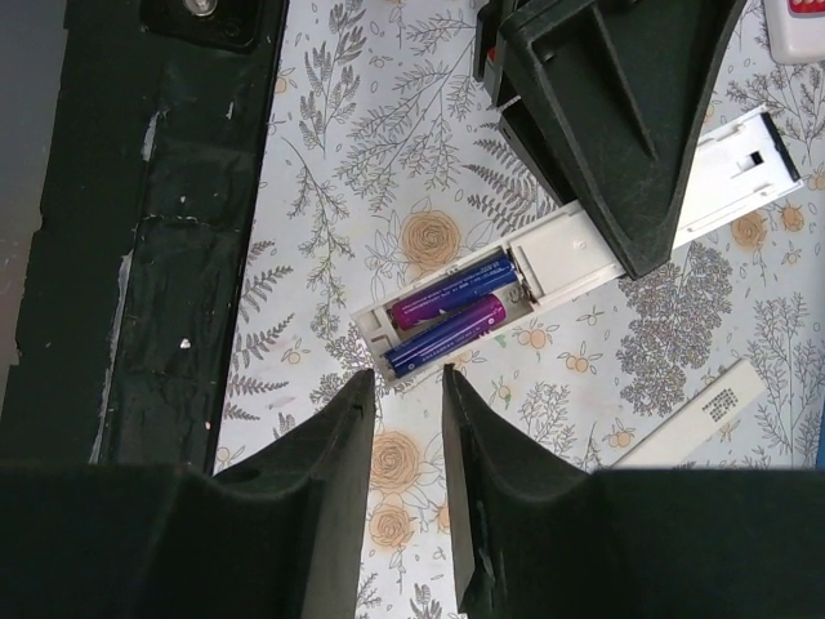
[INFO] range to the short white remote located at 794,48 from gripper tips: 16.1 inches
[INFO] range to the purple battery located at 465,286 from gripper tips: 1.5 inches
